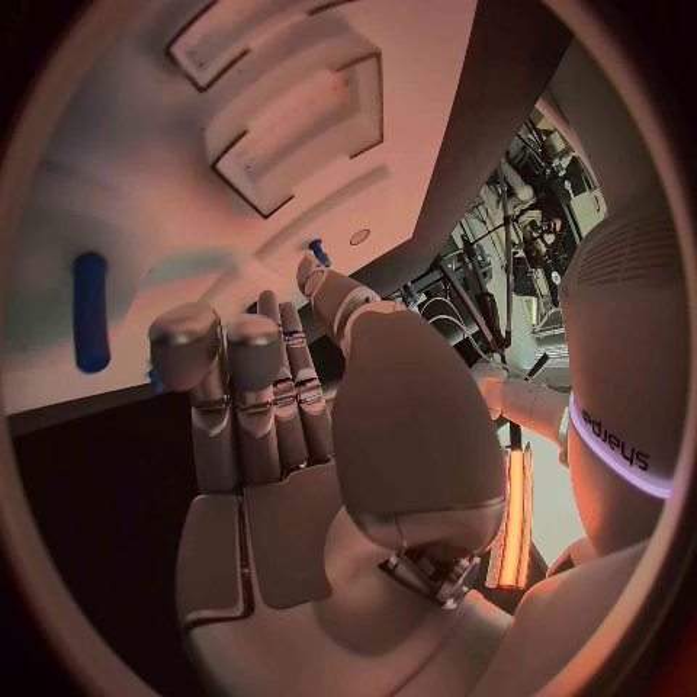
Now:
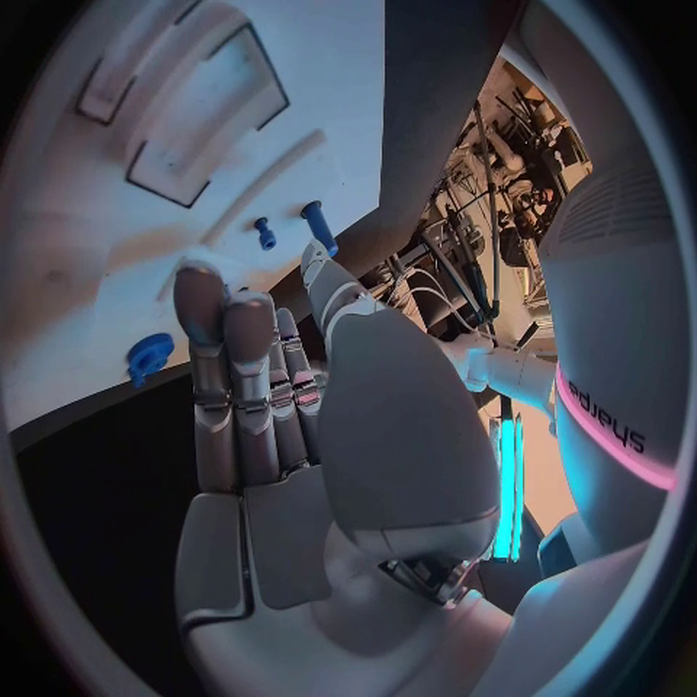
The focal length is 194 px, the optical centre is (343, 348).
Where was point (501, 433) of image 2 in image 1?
[510, 461]
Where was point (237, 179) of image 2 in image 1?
[306, 197]
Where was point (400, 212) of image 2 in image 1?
[426, 243]
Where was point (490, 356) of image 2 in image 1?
[504, 385]
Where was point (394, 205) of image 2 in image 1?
[423, 236]
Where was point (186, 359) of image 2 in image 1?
hidden
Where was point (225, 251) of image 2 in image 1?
[275, 267]
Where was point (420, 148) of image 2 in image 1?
[456, 188]
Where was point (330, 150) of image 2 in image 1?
[389, 184]
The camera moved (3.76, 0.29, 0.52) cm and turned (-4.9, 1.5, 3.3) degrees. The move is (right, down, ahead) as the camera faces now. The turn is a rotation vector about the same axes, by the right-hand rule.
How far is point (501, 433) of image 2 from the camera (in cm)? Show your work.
Match in image 1: (510, 461)
Lens distortion: too large to triangulate
Depth: about 50.8 cm
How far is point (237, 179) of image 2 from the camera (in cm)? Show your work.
Match in image 1: (306, 197)
Lens distortion: too large to triangulate
Depth: about 9.7 cm
